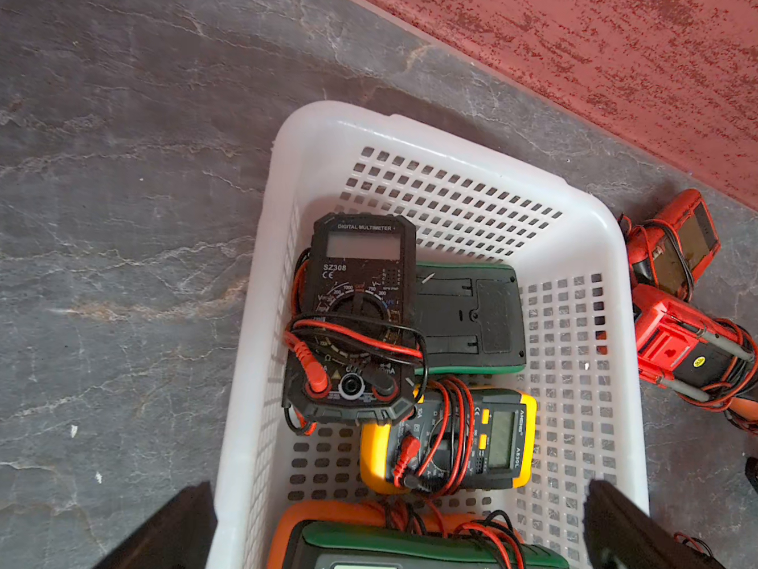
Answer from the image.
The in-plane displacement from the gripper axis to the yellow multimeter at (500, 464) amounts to 3.1 inches to the right and 6.2 inches down.
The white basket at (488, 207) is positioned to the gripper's right.
